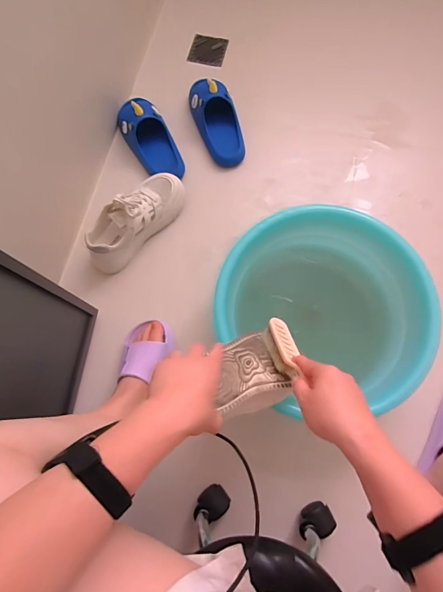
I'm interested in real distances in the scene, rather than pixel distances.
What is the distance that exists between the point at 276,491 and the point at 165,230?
0.585 m

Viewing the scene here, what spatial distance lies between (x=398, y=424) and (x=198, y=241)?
597 millimetres

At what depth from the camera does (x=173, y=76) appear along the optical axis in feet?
3.058

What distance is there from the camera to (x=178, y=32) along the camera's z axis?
0.978m

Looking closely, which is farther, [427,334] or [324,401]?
[427,334]

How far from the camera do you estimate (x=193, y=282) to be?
789mm

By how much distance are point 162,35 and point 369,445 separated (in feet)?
3.644

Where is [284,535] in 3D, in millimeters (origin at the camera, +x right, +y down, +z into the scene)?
(113, 432, 635)

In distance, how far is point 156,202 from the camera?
74.0 centimetres

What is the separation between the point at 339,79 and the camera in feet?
3.195

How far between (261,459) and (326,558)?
0.612ft

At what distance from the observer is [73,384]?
68.9 centimetres

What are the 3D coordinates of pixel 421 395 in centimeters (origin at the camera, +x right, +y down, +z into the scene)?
(44.3, 22.0, 77.9)

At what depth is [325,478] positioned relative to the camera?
64.7 centimetres

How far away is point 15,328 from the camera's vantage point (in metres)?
0.577

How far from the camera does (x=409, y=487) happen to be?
29.5 cm

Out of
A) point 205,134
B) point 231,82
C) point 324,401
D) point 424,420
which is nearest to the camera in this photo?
point 324,401

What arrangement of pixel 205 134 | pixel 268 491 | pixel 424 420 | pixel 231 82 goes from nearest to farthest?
pixel 268 491
pixel 424 420
pixel 205 134
pixel 231 82

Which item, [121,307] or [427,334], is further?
[121,307]

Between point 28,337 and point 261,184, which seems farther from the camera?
point 261,184

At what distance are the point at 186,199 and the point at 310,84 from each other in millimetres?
499

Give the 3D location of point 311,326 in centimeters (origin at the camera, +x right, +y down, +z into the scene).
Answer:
(18.6, 6.2, 72.7)

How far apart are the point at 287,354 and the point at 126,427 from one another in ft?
0.850
